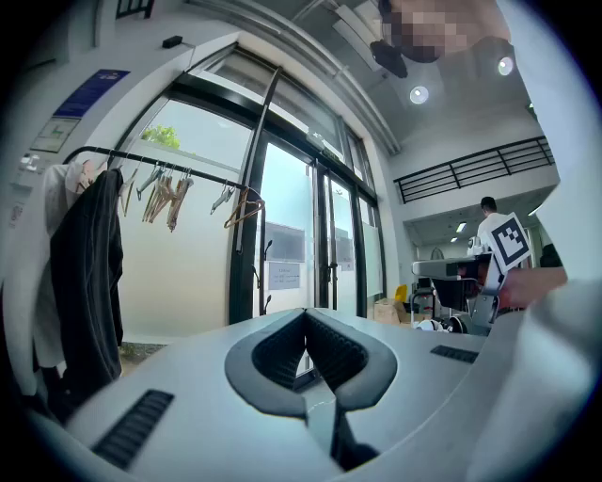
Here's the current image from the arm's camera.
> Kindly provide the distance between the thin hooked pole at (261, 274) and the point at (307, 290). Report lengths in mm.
Somewhere around 671 millimetres.
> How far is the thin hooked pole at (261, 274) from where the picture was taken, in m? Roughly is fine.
Maybe 0.65 metres.
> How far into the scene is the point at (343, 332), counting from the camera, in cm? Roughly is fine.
The camera is 7 centimetres from the point at (343, 332).
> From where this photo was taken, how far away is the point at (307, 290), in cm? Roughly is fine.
It's roughly 121 centimetres from the lens.
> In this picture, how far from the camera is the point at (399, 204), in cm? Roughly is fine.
About 327 centimetres.
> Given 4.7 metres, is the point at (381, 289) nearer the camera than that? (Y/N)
Y
